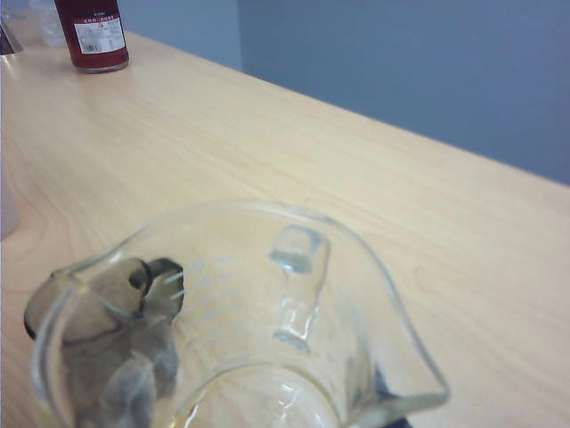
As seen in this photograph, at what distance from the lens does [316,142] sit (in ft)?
1.50

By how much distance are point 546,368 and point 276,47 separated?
6.328 feet

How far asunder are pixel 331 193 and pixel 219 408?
0.709 feet

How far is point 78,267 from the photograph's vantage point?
0.29 meters

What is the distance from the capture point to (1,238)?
315 millimetres

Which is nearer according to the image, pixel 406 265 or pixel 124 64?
pixel 406 265

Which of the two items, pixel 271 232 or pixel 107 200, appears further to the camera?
pixel 107 200

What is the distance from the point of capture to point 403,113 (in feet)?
5.29

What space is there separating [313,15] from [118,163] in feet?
4.98

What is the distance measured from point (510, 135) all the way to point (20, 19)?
4.856ft

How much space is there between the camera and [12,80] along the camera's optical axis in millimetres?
623

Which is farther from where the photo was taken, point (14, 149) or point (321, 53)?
point (321, 53)

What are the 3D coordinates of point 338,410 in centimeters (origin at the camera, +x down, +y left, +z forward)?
(10.1, -2.5, 20.8)

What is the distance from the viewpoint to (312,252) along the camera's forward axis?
1.006 ft

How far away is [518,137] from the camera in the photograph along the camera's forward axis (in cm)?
135.8

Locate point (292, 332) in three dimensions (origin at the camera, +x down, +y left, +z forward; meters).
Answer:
(0.073, -0.001, 0.247)

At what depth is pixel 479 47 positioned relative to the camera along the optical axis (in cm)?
131.1

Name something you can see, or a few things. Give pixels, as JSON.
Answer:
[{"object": "smoky grey cup", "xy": [102, 339]}]
